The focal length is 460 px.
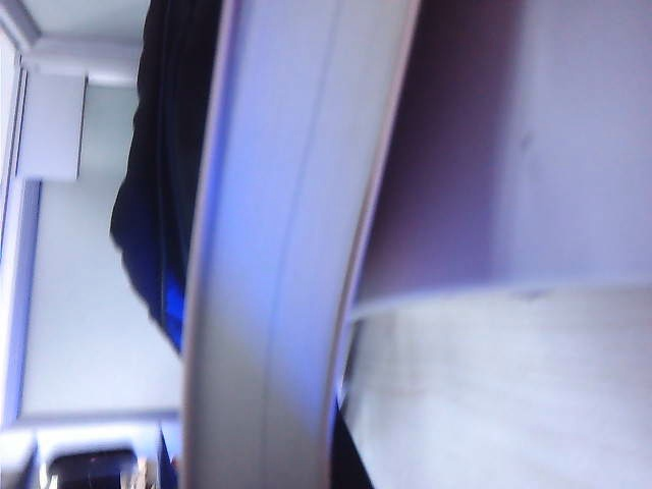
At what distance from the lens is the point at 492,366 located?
0.622 ft

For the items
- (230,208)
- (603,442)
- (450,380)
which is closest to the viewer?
(230,208)

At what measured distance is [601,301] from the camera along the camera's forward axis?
0.435 ft

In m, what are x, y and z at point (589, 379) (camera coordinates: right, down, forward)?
(0.076, 0.040, 0.138)

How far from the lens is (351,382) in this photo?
41.0 centimetres

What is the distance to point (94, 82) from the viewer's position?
754 millimetres

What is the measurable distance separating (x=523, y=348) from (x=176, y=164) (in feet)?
0.662

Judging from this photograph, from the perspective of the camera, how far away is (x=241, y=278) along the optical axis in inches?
2.86

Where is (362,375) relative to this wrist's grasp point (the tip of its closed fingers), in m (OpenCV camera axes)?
(0.034, 0.071, 0.284)

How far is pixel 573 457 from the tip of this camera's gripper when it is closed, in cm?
10.3

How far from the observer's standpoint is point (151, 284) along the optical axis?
327mm

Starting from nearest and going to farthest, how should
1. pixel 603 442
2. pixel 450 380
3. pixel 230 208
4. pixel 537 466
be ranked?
pixel 230 208 < pixel 603 442 < pixel 537 466 < pixel 450 380

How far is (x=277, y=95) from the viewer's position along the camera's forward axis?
7.2cm

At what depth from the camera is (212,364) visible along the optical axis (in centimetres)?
7.2

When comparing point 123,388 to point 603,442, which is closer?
point 603,442

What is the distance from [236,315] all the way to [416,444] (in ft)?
0.761

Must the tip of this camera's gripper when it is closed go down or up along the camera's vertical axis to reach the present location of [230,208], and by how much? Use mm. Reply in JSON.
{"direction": "up", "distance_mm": 43}

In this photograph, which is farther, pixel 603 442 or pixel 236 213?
pixel 603 442

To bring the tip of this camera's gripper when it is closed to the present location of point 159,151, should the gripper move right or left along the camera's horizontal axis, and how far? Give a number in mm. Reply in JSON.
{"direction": "left", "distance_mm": 95}

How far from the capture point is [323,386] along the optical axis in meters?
0.076

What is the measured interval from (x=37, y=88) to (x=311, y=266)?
826 millimetres

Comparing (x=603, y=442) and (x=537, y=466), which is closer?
(x=603, y=442)

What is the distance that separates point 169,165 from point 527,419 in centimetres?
22.6

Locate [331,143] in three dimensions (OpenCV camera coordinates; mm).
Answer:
(0, -16, 73)

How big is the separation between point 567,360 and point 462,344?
6.9 centimetres

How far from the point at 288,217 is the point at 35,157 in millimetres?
775

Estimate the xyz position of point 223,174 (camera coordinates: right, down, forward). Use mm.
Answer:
(-17, -11, 72)
